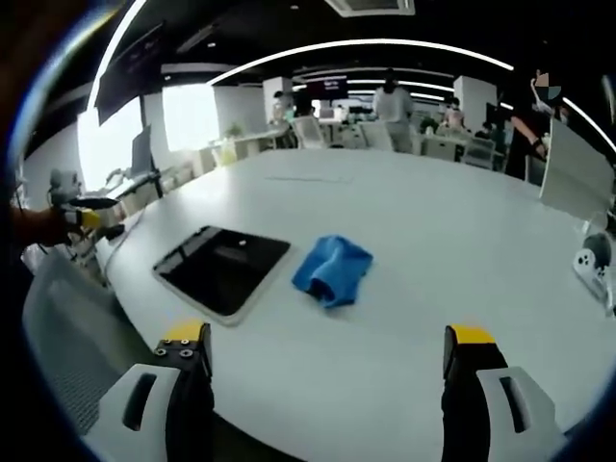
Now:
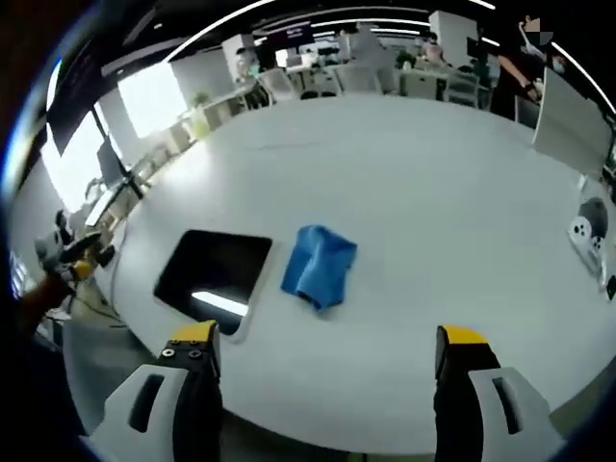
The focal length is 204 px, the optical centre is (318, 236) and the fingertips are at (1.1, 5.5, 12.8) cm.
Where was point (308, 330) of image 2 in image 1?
[314, 327]
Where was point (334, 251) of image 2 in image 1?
[351, 257]
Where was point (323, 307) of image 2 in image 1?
[336, 300]
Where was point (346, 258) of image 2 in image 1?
[361, 265]
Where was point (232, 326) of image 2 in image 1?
[232, 307]
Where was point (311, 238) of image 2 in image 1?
[329, 244]
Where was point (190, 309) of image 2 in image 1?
[189, 288]
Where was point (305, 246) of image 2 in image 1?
[322, 252]
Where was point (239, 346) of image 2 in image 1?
[233, 330]
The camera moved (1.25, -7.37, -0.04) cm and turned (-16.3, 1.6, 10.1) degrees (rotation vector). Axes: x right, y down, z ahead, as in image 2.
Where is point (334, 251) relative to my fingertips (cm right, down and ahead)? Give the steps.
In image 1: (351, 257)
Lens distortion: small
With the camera's turn undone = (351, 257) rotated by (16.3, -1.6, -10.1) degrees = (344, 193)
Disparity in y = 193 - 251 = -58 px
Pixels from centre = 193 - 236 = -43 px
Depth = (focal length * move down - pixels from centre * move ahead) / disparity = (204 * (-7.37) - (-43) * (-0.04)) / (-58) = (-1503.48 - 1.72) / (-58) = -1505.2 / (-58) = 26.0 cm
Right of the camera = (x - centre x) * depth / focal length = (334 - 318) * 26.0 / 204 = 2.0 cm
Down from the camera = (y - centre y) * depth / focal length = (251 - 236) * 26.0 / 204 = 1.9 cm
Offset = (right, down, depth) - fingertips = (2.0, 1.9, 26.0) - (1.1, 5.5, 12.8) = (0.9, -3.6, 13.2) cm
Would closing now pinch that exact spot? no
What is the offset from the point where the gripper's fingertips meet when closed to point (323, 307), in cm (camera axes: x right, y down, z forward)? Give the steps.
In image 1: (336, 300)
Lens distortion: small
With the camera's turn undone = (336, 300) rotated by (16.3, -1.6, -10.1) degrees = (335, 237)
Disparity in y = 237 - 307 = -70 px
Pixels from centre = 237 - 236 = 1 px
Depth = (focal length * move down - pixels from centre * move ahead) / disparity = (204 * (-7.37) - 1 * (-0.04)) / (-70) = (-1503.48 - (-0.04)) / (-70) = -1503.44 / (-70) = 21.5 cm
Right of the camera ≈ 0.5 cm
Down from the camera ≈ 7.8 cm
Offset = (right, down, depth) - fingertips = (0.5, 7.8, 21.5) - (1.1, 5.5, 12.8) = (-0.6, 2.3, 8.7) cm
Would closing now pinch that exact spot? no
